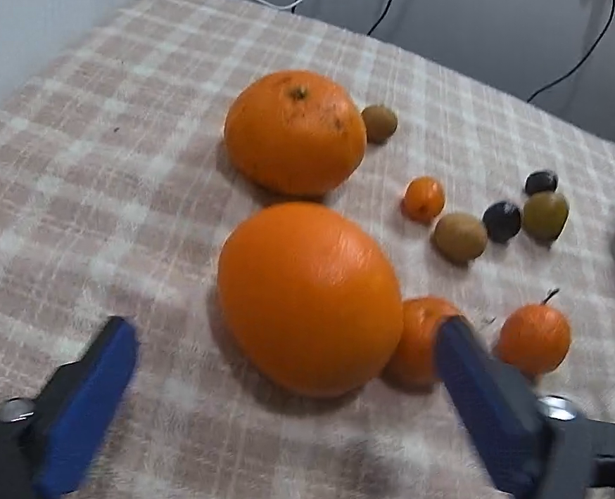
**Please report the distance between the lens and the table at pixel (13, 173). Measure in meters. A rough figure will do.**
0.19 meters

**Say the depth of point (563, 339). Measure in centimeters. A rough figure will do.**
18 centimeters

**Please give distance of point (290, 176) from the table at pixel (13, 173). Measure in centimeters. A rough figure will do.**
15 centimeters

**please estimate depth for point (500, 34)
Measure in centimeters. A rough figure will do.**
48 centimeters

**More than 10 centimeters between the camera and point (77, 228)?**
Yes

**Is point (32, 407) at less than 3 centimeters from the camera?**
No

